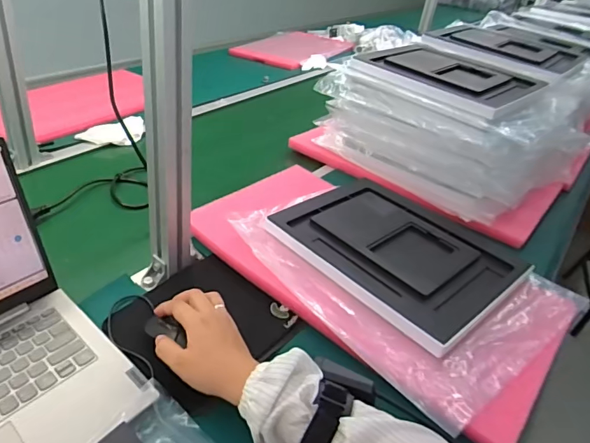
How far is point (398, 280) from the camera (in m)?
0.647
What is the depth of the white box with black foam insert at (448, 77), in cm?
87.0
